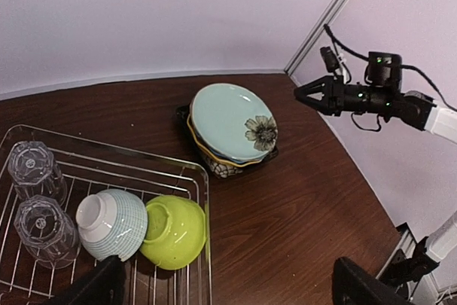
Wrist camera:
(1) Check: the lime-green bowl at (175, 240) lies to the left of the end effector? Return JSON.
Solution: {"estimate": true}
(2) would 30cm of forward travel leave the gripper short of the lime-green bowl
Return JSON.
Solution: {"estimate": false}
